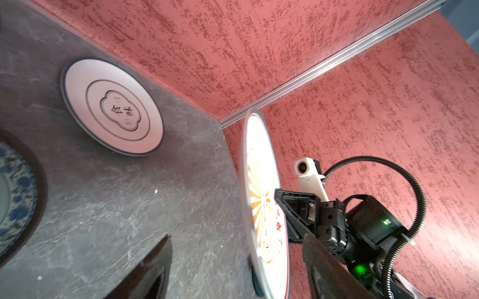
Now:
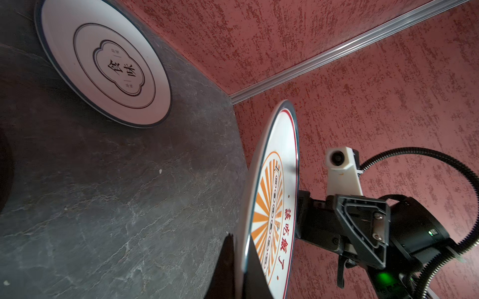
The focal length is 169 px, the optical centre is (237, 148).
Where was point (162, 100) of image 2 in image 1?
[156, 131]
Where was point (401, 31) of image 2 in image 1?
[358, 53]
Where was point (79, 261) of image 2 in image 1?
[91, 265]
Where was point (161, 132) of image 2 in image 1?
[155, 158]
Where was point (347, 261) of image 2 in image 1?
moved
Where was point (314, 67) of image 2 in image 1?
[291, 89]
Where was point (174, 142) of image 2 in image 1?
[167, 166]
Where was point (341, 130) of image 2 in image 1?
[321, 142]
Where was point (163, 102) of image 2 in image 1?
[156, 133]
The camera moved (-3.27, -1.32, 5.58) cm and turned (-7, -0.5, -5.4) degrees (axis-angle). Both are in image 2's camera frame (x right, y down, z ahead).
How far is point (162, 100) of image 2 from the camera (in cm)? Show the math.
In image 1: (156, 131)
Lens distortion: small
Without the rotation = (156, 131) rotated by (7, 0.5, 5.4) degrees = (159, 102)
Parallax in x = 159 - 162 = -3 px, too small to triangulate
Depth by eye: about 31.1 cm
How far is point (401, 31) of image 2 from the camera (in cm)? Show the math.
In image 1: (358, 53)
Lens distortion: small, but non-square pixels can throw off triangulation
Depth by eye: about 59.9 cm
